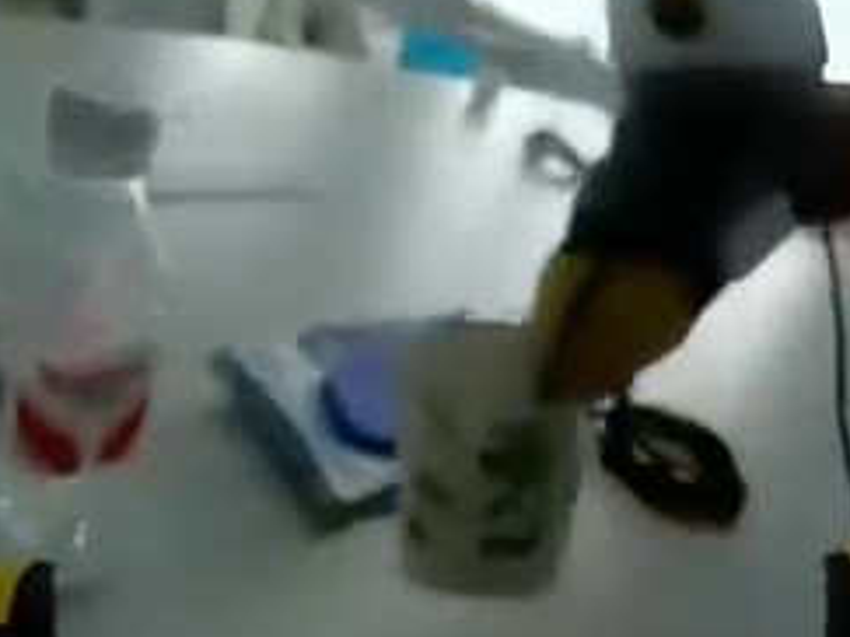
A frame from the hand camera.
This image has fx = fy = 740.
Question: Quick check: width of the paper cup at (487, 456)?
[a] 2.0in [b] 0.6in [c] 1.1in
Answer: [a] 2.0in

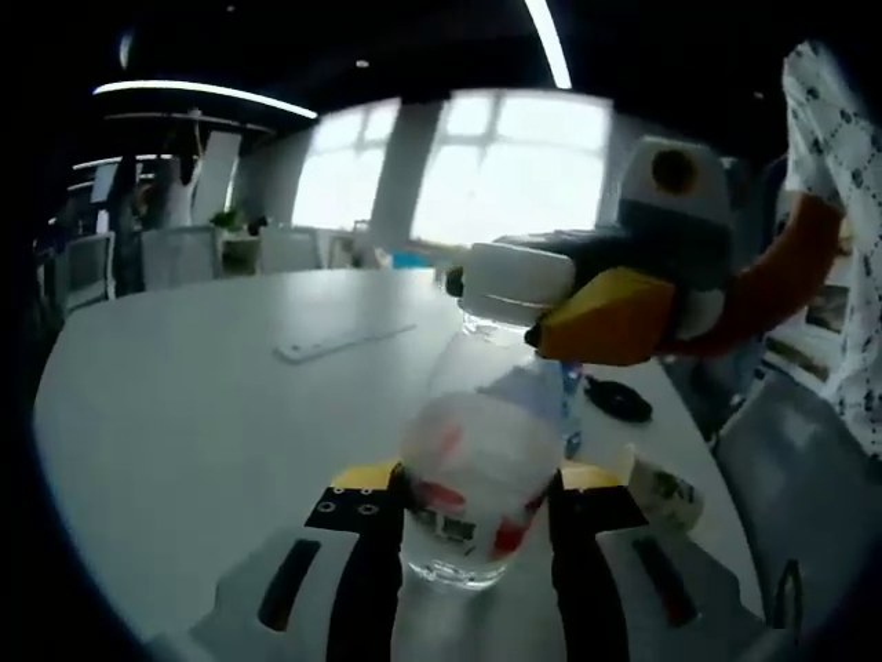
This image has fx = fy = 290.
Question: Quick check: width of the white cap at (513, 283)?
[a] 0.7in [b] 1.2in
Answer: [b] 1.2in

